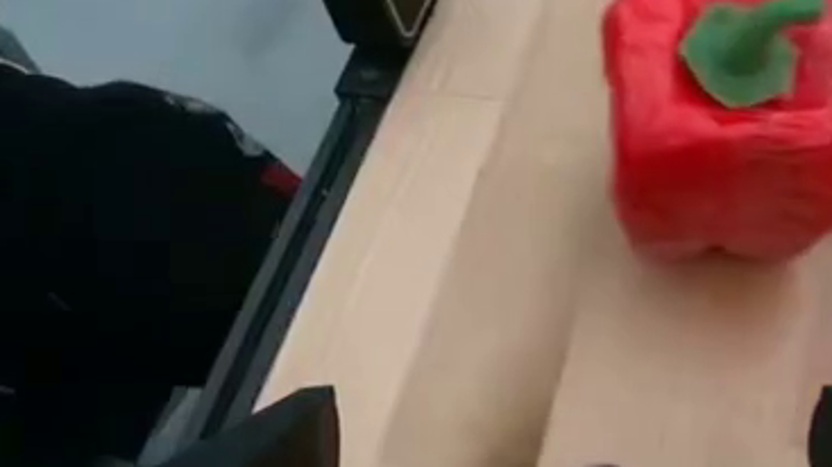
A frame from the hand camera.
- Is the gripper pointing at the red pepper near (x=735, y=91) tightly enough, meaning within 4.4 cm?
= No.
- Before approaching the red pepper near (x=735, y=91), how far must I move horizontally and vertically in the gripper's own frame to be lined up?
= 4.0 cm right / 4.0 cm up.
